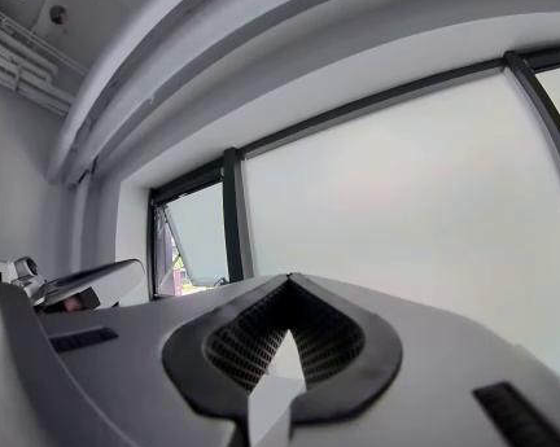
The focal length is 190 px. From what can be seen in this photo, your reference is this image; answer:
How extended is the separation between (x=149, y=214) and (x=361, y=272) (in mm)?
1562

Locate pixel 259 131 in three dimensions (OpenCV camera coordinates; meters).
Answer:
(-0.110, -0.478, 0.944)

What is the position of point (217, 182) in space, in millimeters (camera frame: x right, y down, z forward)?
(-393, -247, 1166)

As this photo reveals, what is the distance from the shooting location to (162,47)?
0.538 metres

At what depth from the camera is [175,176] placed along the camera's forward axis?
4.389 feet

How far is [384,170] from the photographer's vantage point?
0.763 metres

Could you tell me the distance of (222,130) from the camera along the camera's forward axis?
0.878 m

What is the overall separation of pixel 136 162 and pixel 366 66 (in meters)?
1.498

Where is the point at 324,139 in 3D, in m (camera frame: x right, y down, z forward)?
(0.226, -0.418, 0.899)

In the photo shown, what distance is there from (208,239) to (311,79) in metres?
1.203

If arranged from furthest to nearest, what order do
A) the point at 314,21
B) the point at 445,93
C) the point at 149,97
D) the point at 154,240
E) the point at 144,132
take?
the point at 154,240
the point at 144,132
the point at 149,97
the point at 445,93
the point at 314,21

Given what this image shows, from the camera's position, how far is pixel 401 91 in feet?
2.200

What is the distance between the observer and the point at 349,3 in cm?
43.6

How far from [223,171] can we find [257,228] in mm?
386

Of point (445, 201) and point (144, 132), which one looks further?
point (144, 132)

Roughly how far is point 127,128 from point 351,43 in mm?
1417

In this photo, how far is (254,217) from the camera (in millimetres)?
1064

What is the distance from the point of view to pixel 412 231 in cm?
70.5

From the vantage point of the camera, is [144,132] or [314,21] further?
[144,132]

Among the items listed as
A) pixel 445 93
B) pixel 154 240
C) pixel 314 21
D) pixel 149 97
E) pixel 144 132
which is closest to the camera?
pixel 314 21

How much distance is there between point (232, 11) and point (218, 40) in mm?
142

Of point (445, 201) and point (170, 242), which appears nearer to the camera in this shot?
point (445, 201)

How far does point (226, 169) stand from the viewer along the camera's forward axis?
1.077 m
